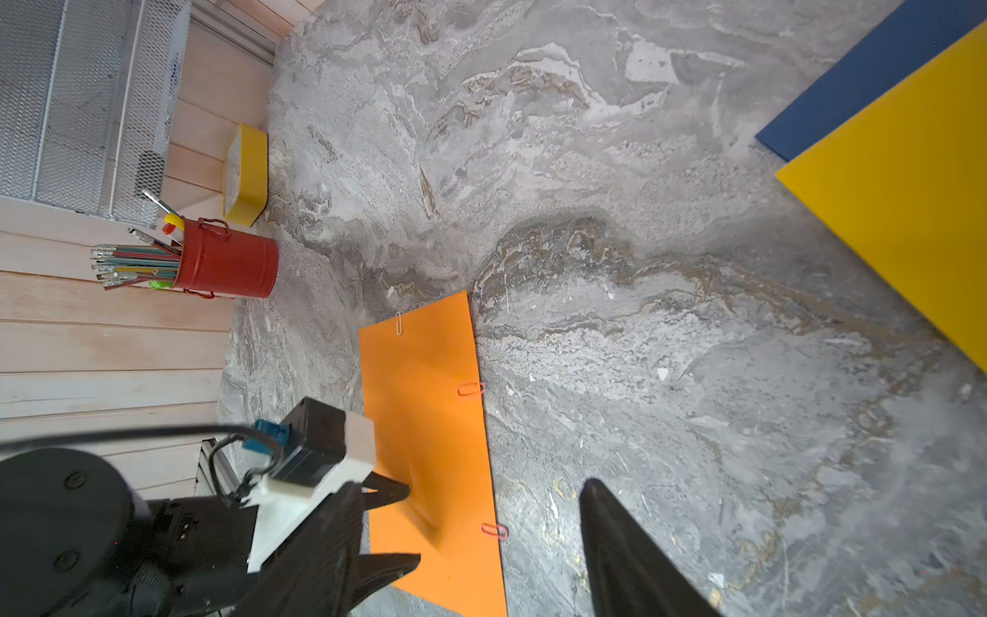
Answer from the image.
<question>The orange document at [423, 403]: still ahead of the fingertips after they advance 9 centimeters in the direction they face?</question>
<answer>yes</answer>
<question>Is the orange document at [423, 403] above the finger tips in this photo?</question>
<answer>Yes.</answer>
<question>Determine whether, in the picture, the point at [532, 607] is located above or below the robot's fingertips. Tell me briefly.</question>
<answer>The point at [532, 607] appears below the robot's fingertips in the picture.</answer>
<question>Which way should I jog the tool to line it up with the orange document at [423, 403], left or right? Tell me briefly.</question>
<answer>Left, I think.</answer>
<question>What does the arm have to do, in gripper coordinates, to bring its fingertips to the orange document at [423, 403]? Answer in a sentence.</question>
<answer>Move 4.5 centimeters to the left, 11.4 centimeters down and 16.5 centimeters forward.</answer>
